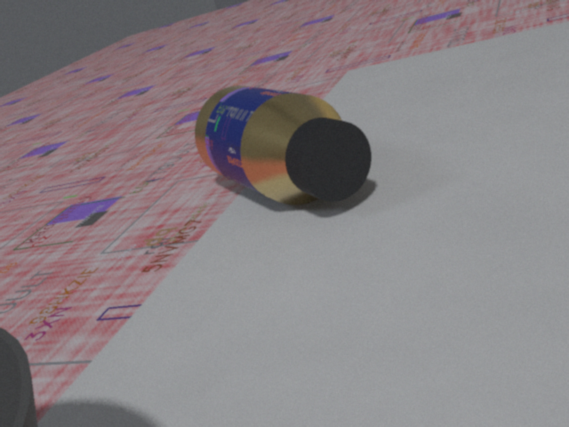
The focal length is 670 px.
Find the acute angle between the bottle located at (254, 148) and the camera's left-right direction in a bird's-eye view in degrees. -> about 62°
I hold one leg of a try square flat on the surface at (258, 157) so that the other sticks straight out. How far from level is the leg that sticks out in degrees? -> about 15°
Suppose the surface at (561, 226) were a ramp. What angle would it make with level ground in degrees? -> about 0°
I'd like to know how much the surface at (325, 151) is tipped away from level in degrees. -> about 90°
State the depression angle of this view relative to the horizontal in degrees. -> about 22°
